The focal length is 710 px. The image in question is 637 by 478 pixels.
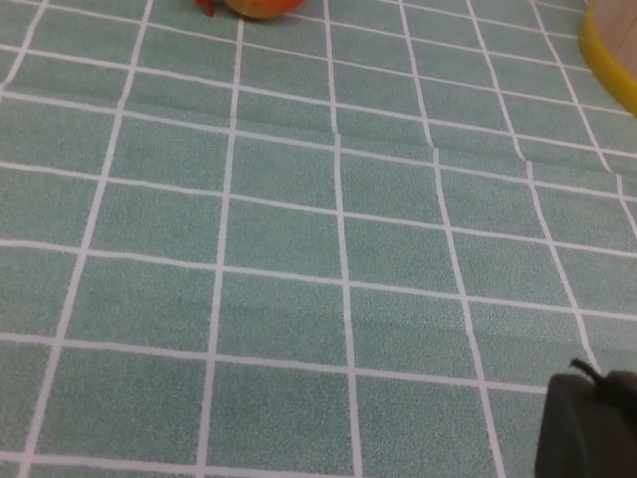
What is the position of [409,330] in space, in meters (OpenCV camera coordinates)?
(0.033, 0.033, 0.256)

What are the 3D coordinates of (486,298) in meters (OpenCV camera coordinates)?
(0.065, 0.023, 0.277)

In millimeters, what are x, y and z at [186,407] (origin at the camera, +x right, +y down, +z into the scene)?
(-40, 50, 214)

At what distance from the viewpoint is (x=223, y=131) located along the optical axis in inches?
12.17

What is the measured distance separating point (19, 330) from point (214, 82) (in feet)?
0.518

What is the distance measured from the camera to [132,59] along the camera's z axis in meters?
0.329

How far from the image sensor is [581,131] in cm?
37.7

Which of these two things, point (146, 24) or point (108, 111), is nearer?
point (108, 111)

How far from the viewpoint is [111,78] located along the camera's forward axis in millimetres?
316

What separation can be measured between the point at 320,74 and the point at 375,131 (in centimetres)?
4.6

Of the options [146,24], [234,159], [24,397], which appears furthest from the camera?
[146,24]

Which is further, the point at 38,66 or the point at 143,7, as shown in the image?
the point at 143,7

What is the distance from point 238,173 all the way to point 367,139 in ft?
0.222

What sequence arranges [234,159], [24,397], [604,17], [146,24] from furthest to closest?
[604,17]
[146,24]
[234,159]
[24,397]

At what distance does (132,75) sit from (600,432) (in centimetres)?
27.3

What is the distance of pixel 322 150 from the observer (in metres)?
0.316

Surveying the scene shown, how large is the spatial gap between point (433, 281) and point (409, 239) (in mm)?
22

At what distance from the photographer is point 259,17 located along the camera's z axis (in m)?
0.376

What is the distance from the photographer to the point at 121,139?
0.290 m

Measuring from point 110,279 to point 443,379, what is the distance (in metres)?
0.118

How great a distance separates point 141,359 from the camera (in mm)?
221

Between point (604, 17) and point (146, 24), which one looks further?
point (604, 17)

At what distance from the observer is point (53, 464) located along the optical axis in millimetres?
192
